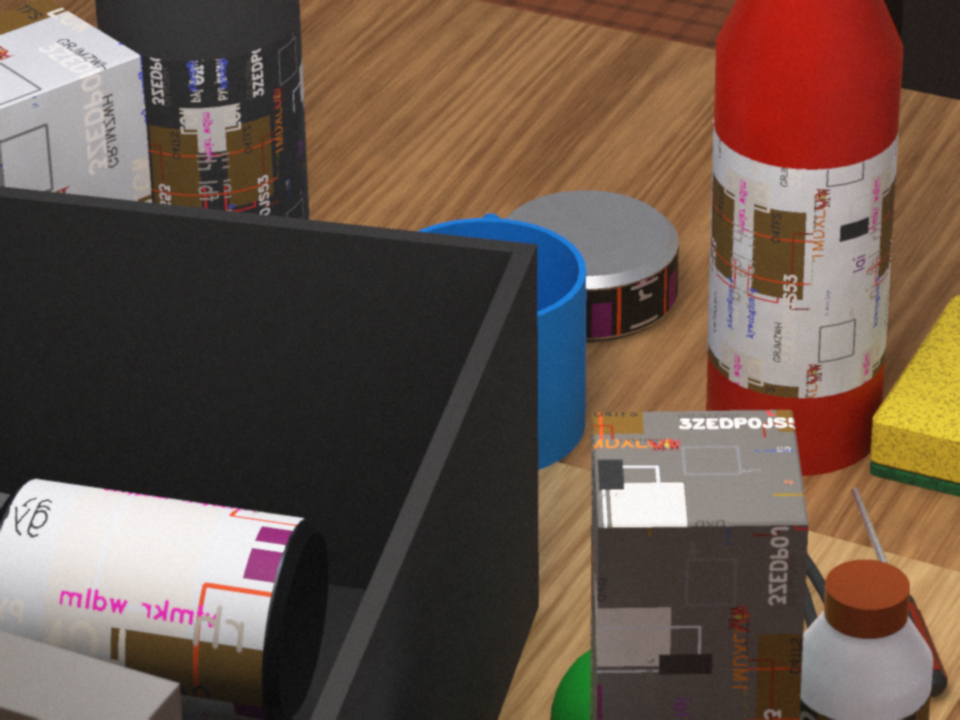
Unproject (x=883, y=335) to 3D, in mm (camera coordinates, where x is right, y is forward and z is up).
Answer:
(171, 1473, 10)

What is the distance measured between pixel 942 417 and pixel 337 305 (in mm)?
284

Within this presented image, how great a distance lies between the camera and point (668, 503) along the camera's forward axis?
1.11 metres

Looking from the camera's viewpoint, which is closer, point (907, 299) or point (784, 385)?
point (784, 385)

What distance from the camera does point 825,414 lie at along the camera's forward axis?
1.47m

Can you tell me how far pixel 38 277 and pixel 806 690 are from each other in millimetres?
347

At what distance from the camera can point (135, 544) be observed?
1.21 m

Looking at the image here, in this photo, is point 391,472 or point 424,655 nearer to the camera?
point 424,655

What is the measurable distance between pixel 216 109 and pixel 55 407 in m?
0.16

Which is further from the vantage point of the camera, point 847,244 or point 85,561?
point 847,244

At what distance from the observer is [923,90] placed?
92.24 inches

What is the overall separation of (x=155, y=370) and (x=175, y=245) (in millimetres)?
60

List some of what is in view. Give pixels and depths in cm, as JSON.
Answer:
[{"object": "bottle", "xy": [865, 649], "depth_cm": 123.0}]

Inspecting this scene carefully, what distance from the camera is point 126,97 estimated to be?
140.2 centimetres

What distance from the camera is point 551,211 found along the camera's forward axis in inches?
63.16

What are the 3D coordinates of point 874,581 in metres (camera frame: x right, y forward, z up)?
(0.140, 1.235, -0.079)

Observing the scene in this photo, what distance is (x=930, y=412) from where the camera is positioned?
4.819ft

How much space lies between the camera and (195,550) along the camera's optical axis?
1.21 m
